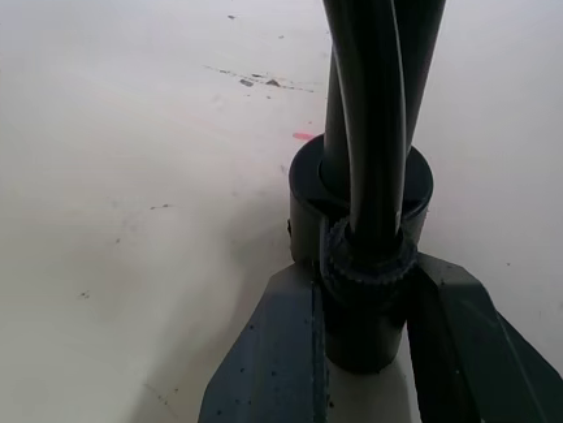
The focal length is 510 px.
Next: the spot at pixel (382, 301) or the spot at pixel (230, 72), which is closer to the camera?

The spot at pixel (382, 301)

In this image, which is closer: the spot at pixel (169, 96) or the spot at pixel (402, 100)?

The spot at pixel (402, 100)

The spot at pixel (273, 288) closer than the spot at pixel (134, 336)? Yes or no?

Yes

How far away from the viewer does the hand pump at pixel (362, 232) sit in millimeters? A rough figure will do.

76 mm

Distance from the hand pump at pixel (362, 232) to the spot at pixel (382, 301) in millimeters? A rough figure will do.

12 mm

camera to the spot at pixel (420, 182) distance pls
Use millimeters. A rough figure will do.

86 mm

